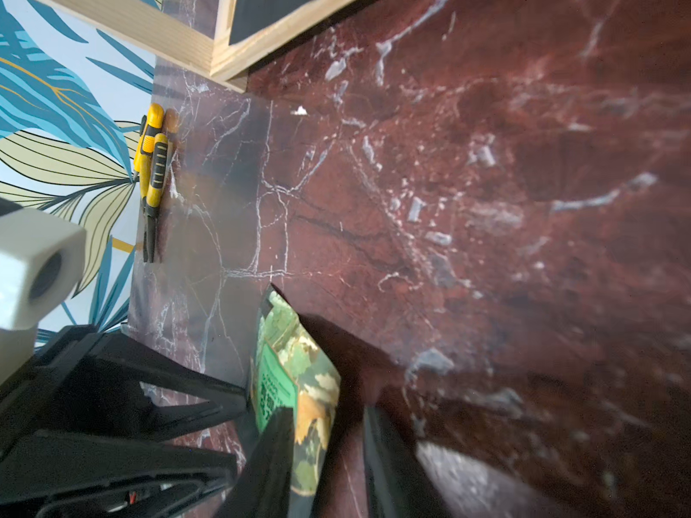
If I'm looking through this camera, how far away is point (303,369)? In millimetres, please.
about 116 millimetres
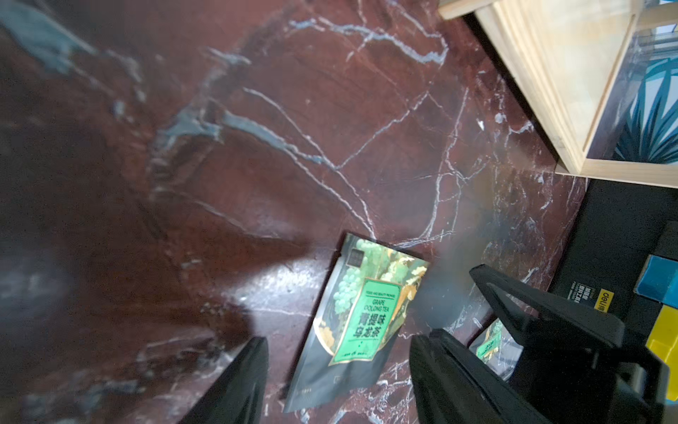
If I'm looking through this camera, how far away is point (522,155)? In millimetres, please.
about 232 millimetres
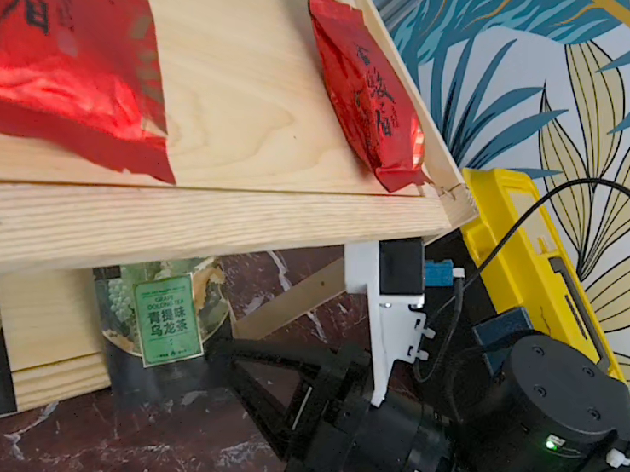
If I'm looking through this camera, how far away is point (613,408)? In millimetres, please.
about 283 millimetres
